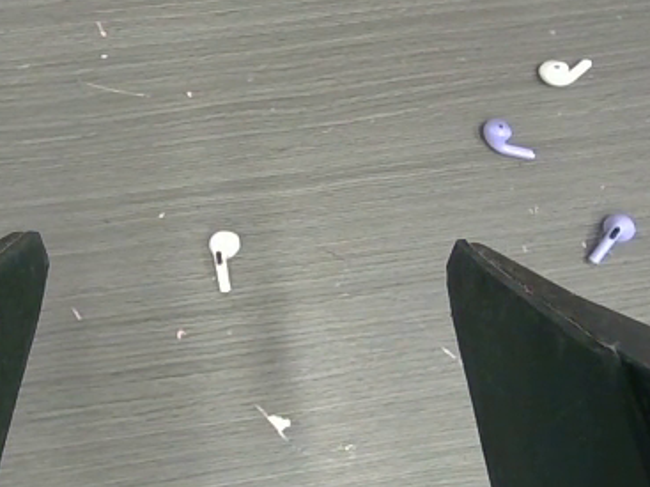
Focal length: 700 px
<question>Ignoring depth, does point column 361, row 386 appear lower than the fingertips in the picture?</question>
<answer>Yep.</answer>
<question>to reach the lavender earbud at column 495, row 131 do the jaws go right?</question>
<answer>Yep.</answer>
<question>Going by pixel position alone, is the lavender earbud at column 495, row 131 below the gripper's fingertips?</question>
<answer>Nope.</answer>
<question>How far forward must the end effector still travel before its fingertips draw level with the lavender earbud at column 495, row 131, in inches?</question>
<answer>7.3</answer>
